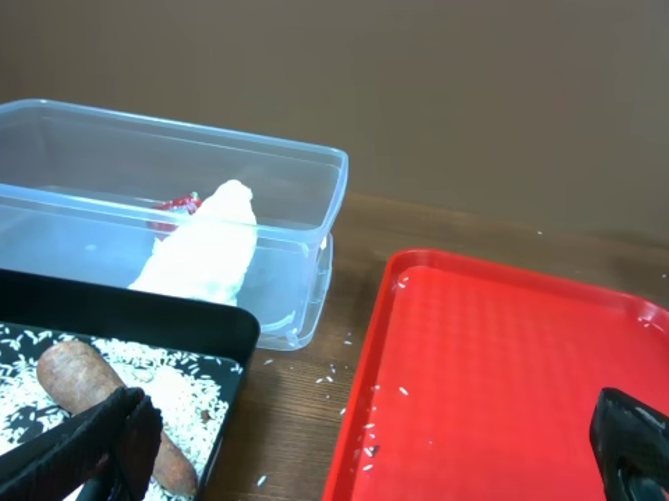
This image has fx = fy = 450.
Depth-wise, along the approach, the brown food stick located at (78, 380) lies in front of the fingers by 124 millimeters.
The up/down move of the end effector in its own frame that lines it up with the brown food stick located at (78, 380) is 104 millimeters down.
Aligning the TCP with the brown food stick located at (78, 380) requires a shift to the left.
